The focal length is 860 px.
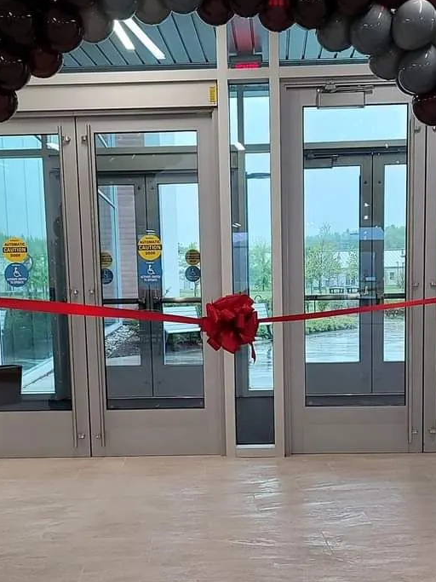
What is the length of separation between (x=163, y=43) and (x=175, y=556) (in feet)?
13.6

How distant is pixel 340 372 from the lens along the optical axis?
21.1 feet

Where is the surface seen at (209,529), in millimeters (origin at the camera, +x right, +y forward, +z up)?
(-44, 4478, -1268)

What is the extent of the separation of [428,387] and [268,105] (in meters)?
2.35

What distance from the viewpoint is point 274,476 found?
18.5ft

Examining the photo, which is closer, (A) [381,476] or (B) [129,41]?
(A) [381,476]

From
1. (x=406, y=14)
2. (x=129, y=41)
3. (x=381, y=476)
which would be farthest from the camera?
(x=129, y=41)

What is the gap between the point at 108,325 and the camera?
21.4ft

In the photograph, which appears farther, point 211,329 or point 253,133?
point 253,133

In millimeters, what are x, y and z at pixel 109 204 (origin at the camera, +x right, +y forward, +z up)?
(-795, 6469, 619)

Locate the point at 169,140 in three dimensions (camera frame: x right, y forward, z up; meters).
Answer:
(-0.35, 6.47, 1.08)

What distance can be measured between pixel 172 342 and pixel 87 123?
1694 millimetres

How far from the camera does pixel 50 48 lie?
4.20 m

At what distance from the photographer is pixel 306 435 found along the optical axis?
6.36 m

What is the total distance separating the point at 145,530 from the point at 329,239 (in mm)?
2816

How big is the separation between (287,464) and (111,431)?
1.38m

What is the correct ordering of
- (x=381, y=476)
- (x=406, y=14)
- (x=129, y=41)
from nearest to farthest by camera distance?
(x=406, y=14) < (x=381, y=476) < (x=129, y=41)

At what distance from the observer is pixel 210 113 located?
6446mm

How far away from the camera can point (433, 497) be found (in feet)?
16.3

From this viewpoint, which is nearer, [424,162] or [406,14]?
[406,14]

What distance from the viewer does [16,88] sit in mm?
4306

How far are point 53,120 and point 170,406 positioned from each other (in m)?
2.25

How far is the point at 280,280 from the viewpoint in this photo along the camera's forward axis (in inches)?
247
